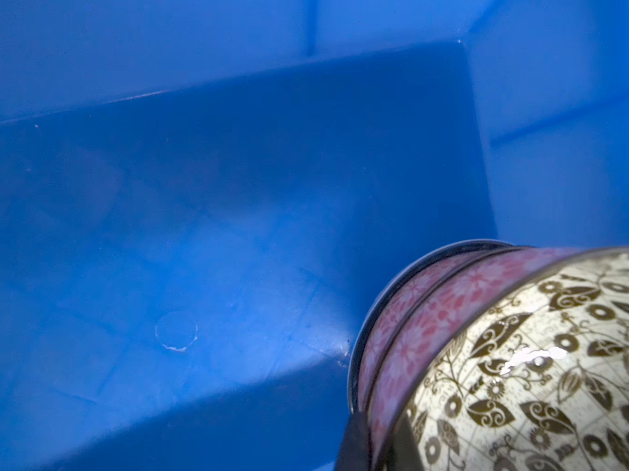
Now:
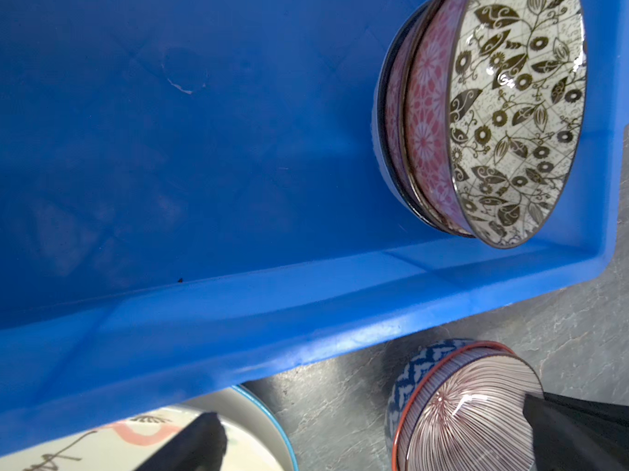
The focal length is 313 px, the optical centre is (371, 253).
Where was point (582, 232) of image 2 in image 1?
out of view
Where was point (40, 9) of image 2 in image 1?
[54, 327]
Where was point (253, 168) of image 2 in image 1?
[252, 395]
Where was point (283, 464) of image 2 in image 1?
out of view
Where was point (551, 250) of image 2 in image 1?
out of view
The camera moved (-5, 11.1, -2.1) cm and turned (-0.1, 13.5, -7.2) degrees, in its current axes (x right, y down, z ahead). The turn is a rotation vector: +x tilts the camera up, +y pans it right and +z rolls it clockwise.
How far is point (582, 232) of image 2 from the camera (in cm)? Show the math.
In image 1: out of view, so can't triangulate
Estimated depth ≈ 18.7 cm
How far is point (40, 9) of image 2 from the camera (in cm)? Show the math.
In image 1: (54, 327)
Lens distortion: small, but non-square pixels can throw off triangulation
Estimated depth ≈ 13.6 cm
